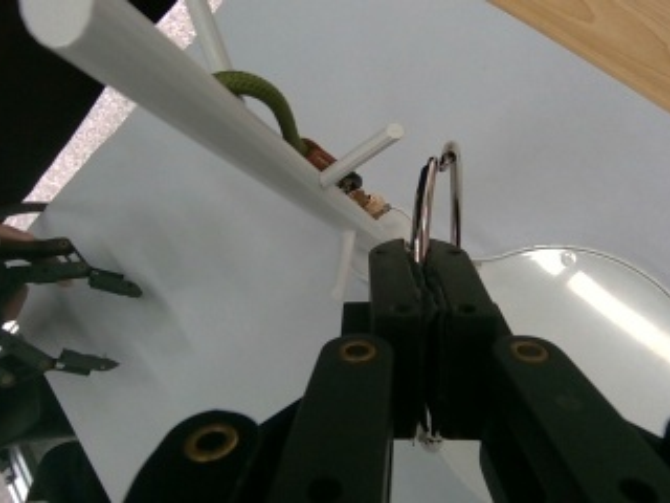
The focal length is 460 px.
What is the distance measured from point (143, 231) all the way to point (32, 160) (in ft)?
3.540

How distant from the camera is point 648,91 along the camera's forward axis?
30.3 cm

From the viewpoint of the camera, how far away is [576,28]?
0.331 m

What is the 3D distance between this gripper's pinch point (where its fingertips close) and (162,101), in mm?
85

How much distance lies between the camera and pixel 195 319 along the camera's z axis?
1.290ft

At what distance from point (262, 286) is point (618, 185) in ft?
0.883

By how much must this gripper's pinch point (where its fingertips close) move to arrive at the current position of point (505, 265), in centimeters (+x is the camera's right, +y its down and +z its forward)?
(9.3, 0.3, 17.9)

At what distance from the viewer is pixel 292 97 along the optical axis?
39.8cm

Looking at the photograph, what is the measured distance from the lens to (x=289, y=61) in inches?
15.97

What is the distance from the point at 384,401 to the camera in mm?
60

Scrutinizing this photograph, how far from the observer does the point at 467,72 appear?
338 mm

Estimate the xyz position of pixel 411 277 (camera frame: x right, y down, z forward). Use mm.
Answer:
(16, 6, 95)

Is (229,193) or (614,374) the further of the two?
(229,193)

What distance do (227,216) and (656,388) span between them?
33.5 cm

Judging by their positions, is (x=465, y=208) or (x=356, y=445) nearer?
(x=356, y=445)

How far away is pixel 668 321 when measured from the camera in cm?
24.7

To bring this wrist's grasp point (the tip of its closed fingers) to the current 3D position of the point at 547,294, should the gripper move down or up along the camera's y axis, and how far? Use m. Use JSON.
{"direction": "down", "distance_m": 0.021}

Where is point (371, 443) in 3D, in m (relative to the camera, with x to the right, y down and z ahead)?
(0.004, 0.022, 0.053)

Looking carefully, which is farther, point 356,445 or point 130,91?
point 130,91

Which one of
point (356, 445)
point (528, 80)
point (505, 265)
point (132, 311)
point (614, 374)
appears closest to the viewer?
point (356, 445)

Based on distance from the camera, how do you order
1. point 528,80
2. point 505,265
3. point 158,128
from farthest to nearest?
1. point 158,128
2. point 528,80
3. point 505,265

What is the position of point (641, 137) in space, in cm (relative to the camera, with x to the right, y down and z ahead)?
(20.2, -7.5, 28.1)

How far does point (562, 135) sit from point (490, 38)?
0.096 m

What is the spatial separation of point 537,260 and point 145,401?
1.094 ft

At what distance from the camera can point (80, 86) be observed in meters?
1.262

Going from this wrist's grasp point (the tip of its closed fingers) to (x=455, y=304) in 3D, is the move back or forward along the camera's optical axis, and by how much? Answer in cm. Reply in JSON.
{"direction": "back", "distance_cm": 3.0}

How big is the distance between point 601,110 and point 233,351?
1.069ft
